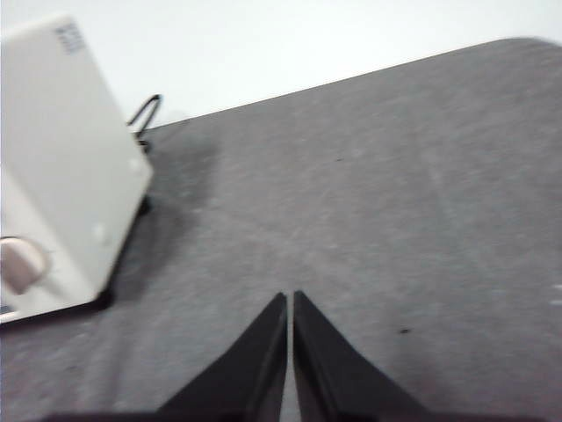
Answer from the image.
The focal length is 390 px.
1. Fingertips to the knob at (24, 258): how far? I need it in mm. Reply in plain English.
Straight-line range from the fingertips to the knob at (24, 258): 223 mm.
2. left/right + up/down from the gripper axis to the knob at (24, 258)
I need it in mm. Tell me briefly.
Move the gripper 174 mm left and 53 mm down.
